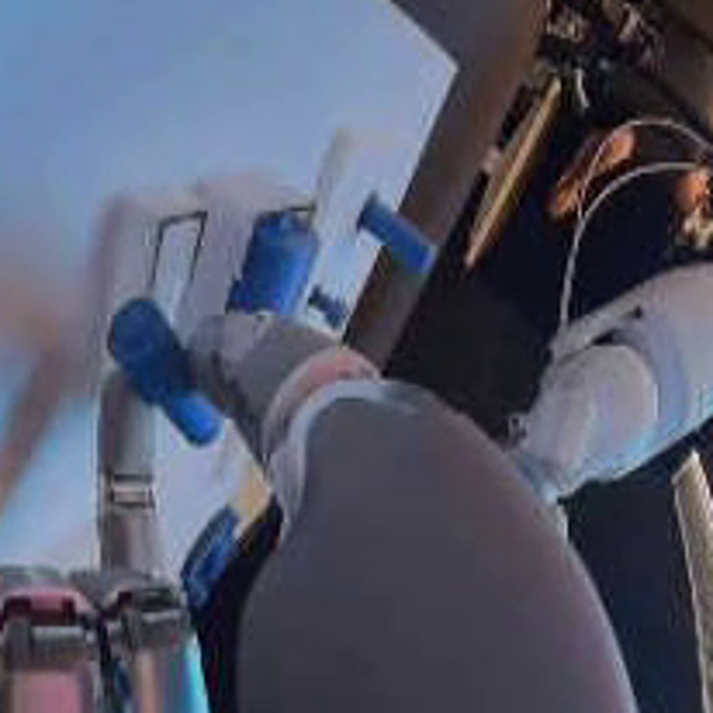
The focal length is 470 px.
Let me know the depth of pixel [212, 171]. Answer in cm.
It's roughly 13.7cm from the lens.
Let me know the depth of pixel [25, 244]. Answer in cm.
It's roughly 8.5cm from the lens.
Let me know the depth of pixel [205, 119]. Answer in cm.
It's roughly 12.4cm from the lens.
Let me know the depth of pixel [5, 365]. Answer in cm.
It's roughly 9.0cm from the lens.
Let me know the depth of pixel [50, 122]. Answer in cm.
It's roughly 7.9cm from the lens.
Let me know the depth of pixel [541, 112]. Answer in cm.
It's roughly 157.4cm from the lens.
